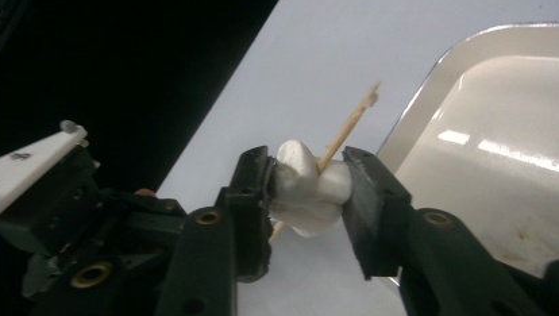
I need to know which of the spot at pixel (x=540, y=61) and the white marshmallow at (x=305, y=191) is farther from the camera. the spot at pixel (x=540, y=61)
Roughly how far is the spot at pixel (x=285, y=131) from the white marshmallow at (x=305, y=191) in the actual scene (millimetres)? 202 mm
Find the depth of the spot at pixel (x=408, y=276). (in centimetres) 6.9 cm
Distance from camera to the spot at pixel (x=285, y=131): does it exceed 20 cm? yes
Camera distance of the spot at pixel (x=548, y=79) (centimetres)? 15.3 cm
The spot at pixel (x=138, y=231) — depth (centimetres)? 17.0 cm
